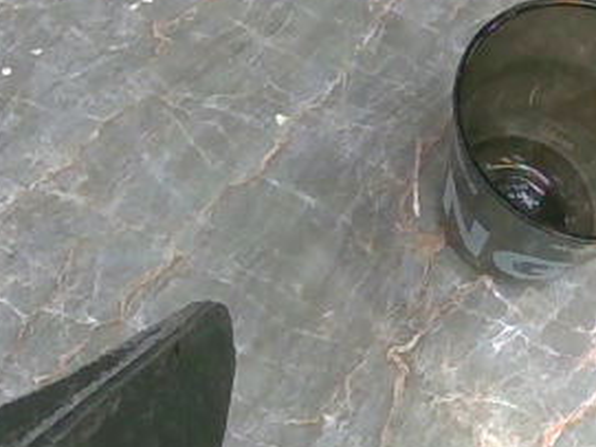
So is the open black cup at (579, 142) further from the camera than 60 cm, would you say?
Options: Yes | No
No

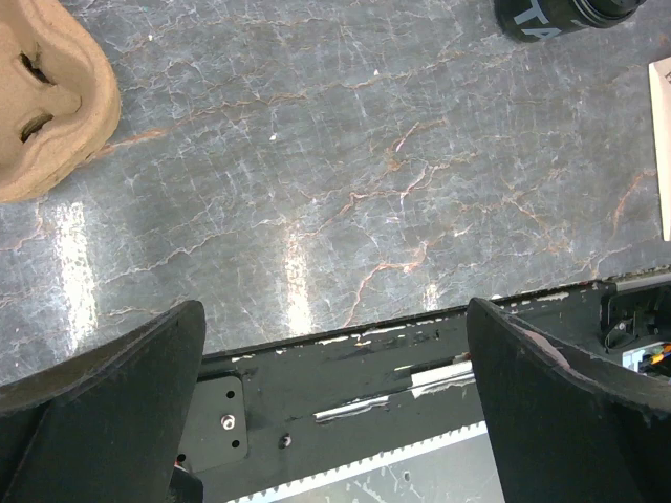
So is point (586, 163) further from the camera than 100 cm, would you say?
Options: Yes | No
No

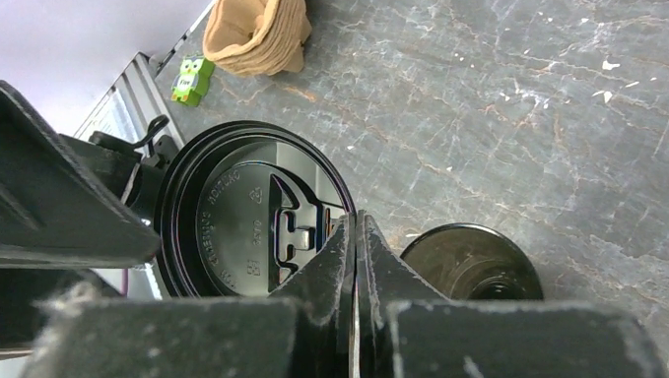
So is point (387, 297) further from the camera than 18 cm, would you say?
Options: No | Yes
No

